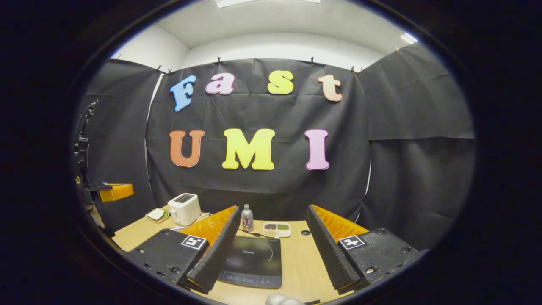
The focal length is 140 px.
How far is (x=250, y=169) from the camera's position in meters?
0.899

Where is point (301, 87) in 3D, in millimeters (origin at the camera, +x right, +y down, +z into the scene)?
(231, -610, 943)

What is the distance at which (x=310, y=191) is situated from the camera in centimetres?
87.8

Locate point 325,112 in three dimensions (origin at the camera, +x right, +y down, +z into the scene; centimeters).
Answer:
(39.6, -35.5, 91.0)

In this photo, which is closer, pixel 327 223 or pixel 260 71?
pixel 327 223

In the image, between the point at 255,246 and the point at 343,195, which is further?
the point at 343,195

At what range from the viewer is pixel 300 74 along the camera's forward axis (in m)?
0.949

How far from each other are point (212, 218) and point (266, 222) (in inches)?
29.89

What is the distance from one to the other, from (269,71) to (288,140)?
695 millimetres

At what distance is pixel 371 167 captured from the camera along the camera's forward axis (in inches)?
30.24

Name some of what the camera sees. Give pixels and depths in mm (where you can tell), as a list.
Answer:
- metal bottle [247,218]: 636 mm
- white divided tray [277,229]: 663 mm
- white toaster [184,209]: 585 mm
- induction cooktop [252,262]

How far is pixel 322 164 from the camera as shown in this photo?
867mm

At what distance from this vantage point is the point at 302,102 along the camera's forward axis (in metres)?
0.922

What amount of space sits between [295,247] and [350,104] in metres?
1.121

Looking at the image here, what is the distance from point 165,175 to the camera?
87.6 centimetres

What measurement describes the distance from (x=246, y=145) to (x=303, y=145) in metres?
0.387

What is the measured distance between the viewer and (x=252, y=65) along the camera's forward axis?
94.4 centimetres
